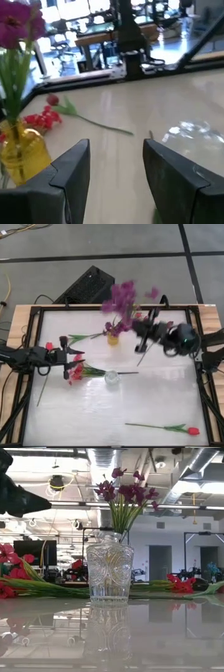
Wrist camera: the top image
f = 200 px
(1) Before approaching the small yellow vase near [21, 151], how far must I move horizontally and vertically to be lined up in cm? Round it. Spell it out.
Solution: Left: eleven centimetres, then down: eight centimetres.
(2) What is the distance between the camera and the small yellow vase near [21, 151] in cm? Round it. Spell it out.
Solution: Twenty-seven centimetres.
